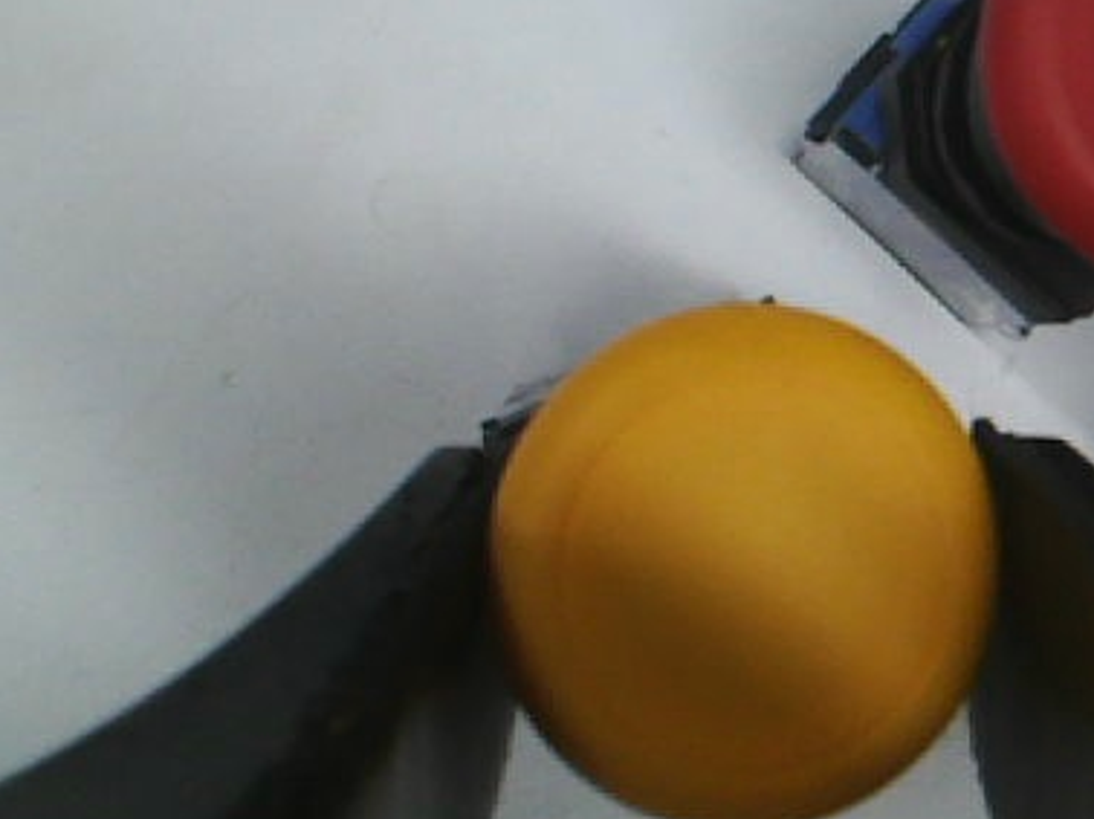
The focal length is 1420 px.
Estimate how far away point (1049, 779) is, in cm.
10.3
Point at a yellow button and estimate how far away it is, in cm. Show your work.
Pixel: (745, 531)
Endpoints: (505, 615), (990, 518)
Span in the image = √((990 - 505)² + (615 - 518)²) = 495 px
Real span ≈ 3.8 cm
Depth = focal length × real span / span in the image = 1420 × 3.8 / 495 = 10.9 cm
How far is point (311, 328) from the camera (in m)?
0.174
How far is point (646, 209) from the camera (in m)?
0.183
